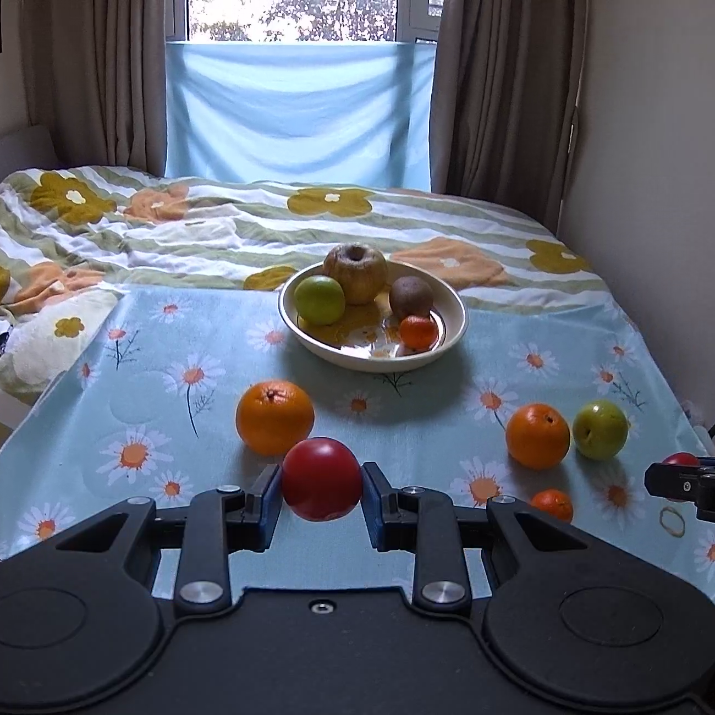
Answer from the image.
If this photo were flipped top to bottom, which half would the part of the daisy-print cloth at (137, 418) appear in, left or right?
Left.
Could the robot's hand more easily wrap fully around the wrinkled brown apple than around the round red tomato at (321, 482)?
No.
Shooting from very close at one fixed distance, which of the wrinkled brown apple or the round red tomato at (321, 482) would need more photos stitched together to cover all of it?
The wrinkled brown apple.
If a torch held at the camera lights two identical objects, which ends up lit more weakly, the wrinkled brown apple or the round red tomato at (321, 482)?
The wrinkled brown apple.
